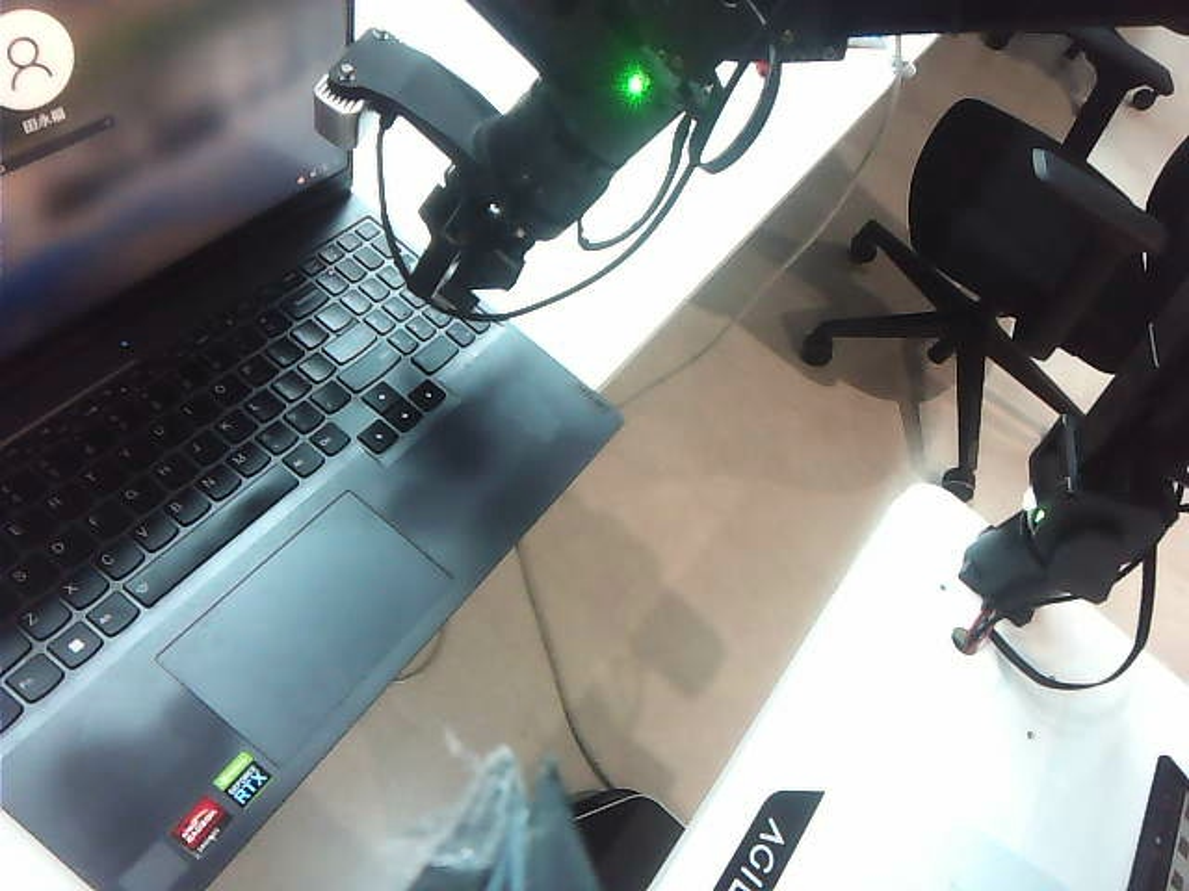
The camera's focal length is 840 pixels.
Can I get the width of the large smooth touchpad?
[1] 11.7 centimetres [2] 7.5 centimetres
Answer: [2]
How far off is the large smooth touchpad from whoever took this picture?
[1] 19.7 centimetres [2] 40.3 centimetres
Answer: [2]
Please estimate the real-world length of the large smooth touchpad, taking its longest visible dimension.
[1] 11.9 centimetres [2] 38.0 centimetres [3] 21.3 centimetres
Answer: [1]
